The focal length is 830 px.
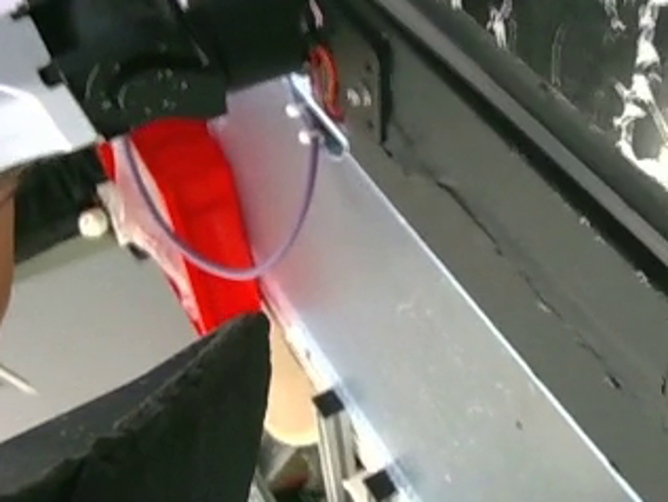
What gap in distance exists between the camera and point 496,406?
0.491 m

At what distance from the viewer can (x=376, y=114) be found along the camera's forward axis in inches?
18.36

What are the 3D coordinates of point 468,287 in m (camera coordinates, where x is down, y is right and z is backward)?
(0.020, 0.075, -0.455)

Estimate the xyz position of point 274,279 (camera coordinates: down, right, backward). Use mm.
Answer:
(31, -62, -927)

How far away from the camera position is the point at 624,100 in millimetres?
280

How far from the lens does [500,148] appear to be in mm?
368

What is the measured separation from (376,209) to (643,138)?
0.926 feet

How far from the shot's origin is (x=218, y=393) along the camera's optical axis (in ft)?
0.415

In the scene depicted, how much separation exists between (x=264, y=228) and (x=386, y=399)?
0.818 feet

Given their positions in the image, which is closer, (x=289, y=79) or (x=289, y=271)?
(x=289, y=79)

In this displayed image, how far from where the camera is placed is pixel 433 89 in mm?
408

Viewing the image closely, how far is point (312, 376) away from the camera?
3.104 ft

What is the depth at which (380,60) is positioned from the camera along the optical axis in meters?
0.435

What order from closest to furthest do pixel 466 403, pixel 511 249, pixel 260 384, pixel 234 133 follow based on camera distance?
1. pixel 260 384
2. pixel 511 249
3. pixel 466 403
4. pixel 234 133

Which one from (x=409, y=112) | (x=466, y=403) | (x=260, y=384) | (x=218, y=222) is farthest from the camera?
(x=218, y=222)

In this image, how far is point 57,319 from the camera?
8.740ft

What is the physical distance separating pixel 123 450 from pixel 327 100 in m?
0.435

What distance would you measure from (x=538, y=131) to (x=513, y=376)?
0.533ft

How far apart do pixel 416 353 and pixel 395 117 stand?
19.6cm

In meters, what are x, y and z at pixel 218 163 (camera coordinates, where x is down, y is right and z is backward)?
(-0.093, -0.119, -0.898)

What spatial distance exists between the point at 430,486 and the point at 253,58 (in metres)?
0.388

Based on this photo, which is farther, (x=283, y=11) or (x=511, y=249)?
(x=283, y=11)
